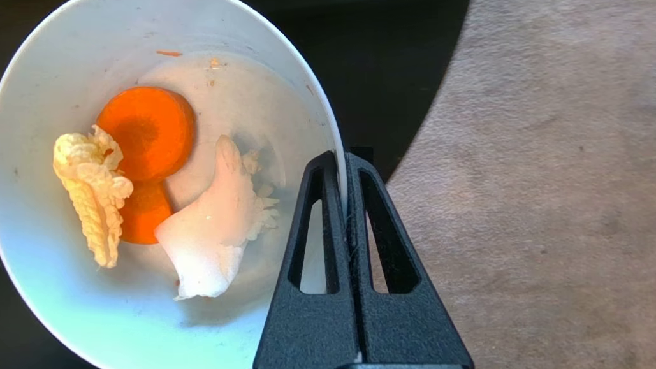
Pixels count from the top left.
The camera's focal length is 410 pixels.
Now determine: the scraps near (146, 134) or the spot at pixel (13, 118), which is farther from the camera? the scraps near (146, 134)
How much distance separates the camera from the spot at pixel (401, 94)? approximately 32.1 centimetres
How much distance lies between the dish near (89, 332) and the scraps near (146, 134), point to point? approximately 7.4 centimetres
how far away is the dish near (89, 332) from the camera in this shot approximately 13.3 centimetres
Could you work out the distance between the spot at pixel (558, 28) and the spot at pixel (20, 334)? approximately 88.8 centimetres
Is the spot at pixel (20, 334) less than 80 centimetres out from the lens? yep
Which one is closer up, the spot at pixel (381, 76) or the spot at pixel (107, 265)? the spot at pixel (107, 265)
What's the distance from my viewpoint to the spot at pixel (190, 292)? approximately 15.0 centimetres
